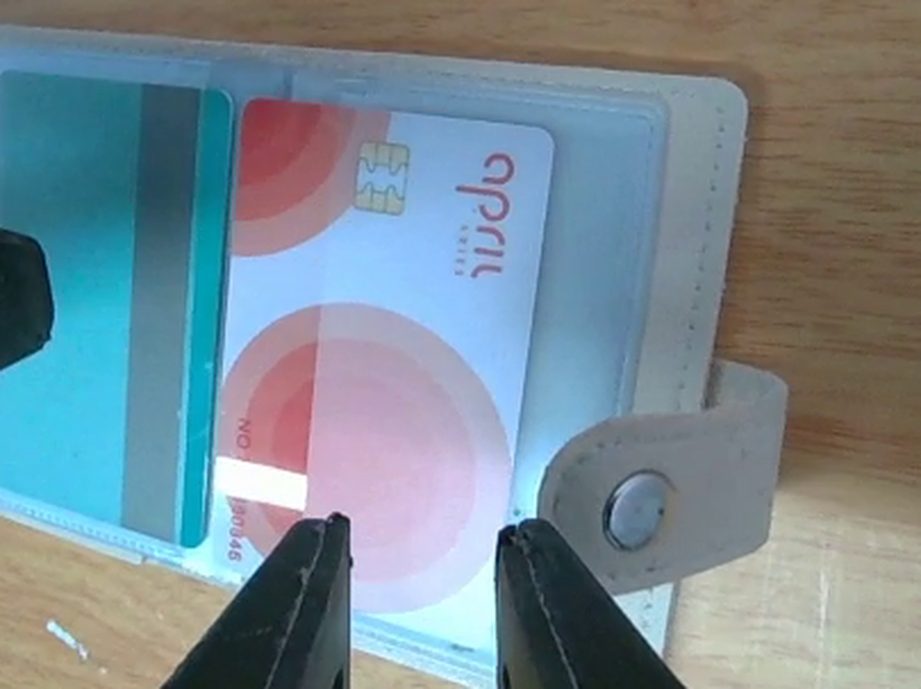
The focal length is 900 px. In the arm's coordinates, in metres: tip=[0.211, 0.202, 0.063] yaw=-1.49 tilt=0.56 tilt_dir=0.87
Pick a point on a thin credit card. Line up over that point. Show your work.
Thin credit card: pixel (385, 228)
Where the gripper would land: (551, 445)
Error right in the image: about -0.028 m
Error up in the image: about 0.033 m
Image right, in the arm's axes = (cos(yaw), sin(yaw)) = (cos(-1.49), sin(-1.49)) = (0.081, -0.997)
Image up, in the arm's axes = (-sin(yaw), cos(yaw)) = (0.997, 0.081)
Move = error right * image right + error up * image up = -0.028 * (0.081, -0.997) + 0.033 * (0.997, 0.081) = (0.031, 0.031) m
New position = tip + move = (0.211, 0.202) + (0.031, 0.031) = (0.242, 0.233) m
Length of the move = sqrt(0.031^2 + 0.031^2) = 0.044 m
Lined up already (within 0.02 m)? 0.044 >= 0.02, so no
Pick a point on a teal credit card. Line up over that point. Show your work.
Teal credit card: pixel (112, 171)
Where the gripper would land: (551, 445)
Error right in the image: about -0.083 m
Error up in the image: about 0.043 m
Image right, in the arm's axes = (cos(yaw), sin(yaw)) = (cos(-1.49), sin(-1.49)) = (0.081, -0.997)
Image up, in the arm's axes = (-sin(yaw), cos(yaw)) = (0.997, 0.081)
Move = error right * image right + error up * image up = -0.083 * (0.081, -0.997) + 0.043 * (0.997, 0.081) = (0.036, 0.086) m
New position = tip + move = (0.211, 0.202) + (0.036, 0.086) = (0.247, 0.288) m
Length of the move = sqrt(0.036^2 + 0.086^2) = 0.093 m
Lined up already (within 0.02 m)? 0.093 >= 0.02, so no
